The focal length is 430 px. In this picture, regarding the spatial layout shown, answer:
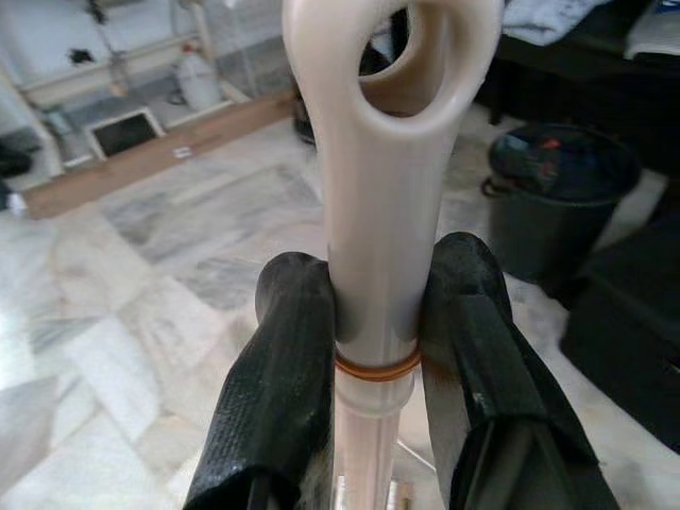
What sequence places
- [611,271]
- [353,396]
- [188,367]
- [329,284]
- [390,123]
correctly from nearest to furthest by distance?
1. [390,123]
2. [329,284]
3. [353,396]
4. [611,271]
5. [188,367]

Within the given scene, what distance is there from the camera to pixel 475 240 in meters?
0.107

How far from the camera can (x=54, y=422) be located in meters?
0.894

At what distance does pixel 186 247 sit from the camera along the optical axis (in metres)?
1.221

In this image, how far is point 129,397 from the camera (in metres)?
0.912

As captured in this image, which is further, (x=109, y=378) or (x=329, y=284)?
(x=109, y=378)

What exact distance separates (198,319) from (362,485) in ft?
3.151

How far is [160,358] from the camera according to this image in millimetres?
970

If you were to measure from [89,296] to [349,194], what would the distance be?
4.125 feet

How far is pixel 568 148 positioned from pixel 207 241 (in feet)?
3.052

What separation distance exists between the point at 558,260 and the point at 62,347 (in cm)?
114.8

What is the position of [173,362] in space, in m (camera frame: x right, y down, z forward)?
(-0.378, 0.244, 0.960)

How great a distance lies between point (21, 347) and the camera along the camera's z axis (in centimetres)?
104.0

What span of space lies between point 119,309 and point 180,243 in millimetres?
245

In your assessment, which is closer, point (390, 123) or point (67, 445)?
point (390, 123)

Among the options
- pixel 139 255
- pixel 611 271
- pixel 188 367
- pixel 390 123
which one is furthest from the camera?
pixel 139 255

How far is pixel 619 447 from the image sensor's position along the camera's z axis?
0.765 metres

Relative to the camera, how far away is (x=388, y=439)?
0.429 ft

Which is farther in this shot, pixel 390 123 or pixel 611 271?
pixel 611 271

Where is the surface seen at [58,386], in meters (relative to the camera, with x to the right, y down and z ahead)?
(-0.630, 0.295, 0.953)

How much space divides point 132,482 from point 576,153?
3.522 feet

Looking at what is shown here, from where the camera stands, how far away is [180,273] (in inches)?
45.44

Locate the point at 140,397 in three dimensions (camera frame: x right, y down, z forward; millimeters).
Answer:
(-428, 306, 909)
